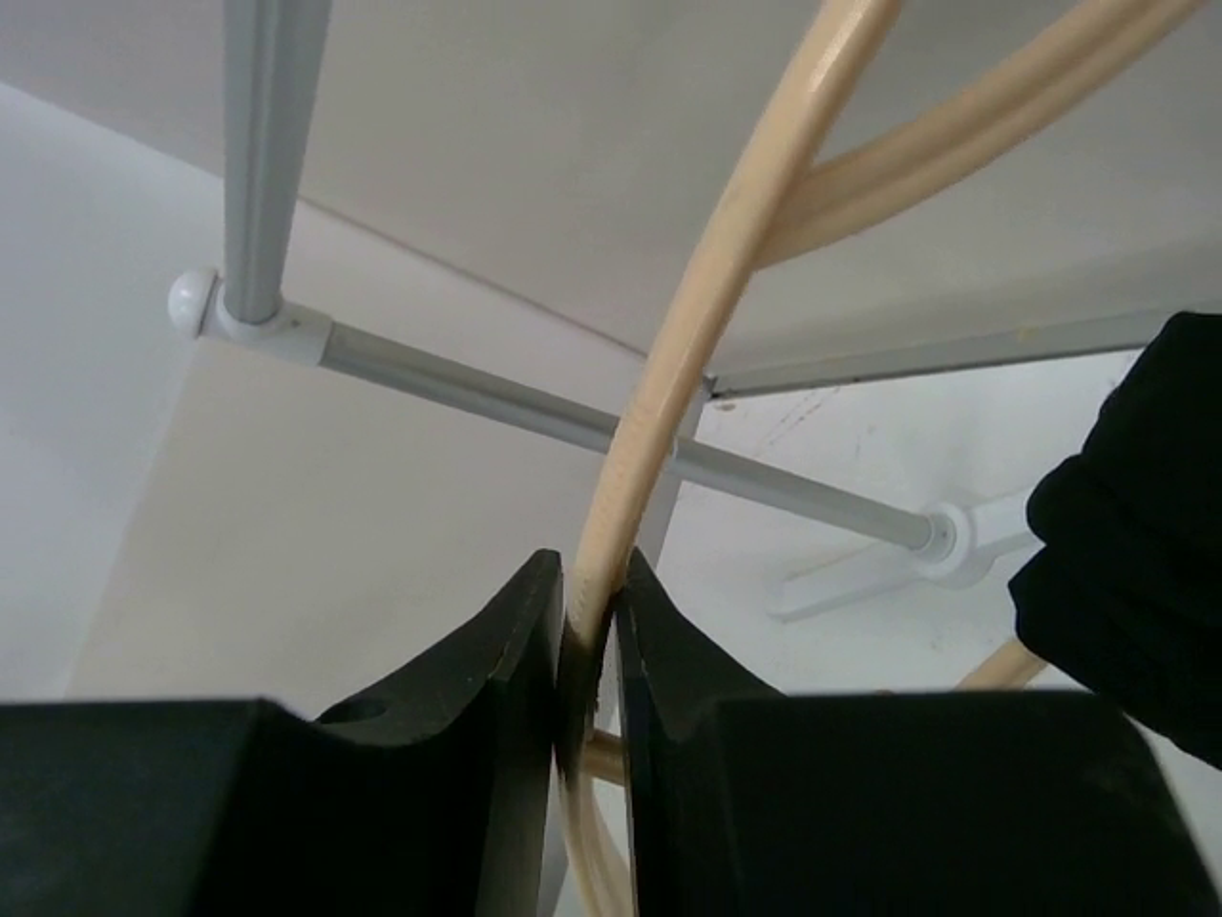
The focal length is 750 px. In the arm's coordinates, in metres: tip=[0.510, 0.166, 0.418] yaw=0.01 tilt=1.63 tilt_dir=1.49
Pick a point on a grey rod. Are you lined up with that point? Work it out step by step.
Grey rod: at (363, 354)
Where the gripper would land, going straight down: right of the image
Error right in the image ≈ -0.122 m
Error up in the image ≈ 0.176 m
Image right, in the arm's axes = (cos(yaw), sin(yaw)) = (cos(0.01), sin(0.01)) = (1.000, 0.010)
Image up, in the arm's axes = (-sin(yaw), cos(yaw)) = (-0.010, 1.000)
Move = error right * image right + error up * image up = -0.122 * (1.000, 0.010) + 0.176 * (-0.010, 1.000) = (-0.124, 0.175) m
Target = tip + move = (0.510, 0.166) + (-0.124, 0.175) = (0.386, 0.341) m
Distance to move = sqrt((-0.124)^2 + 0.175^2) = 0.214 m
Lined up (within 0.02 m)? 0.214 >= 0.02, so no
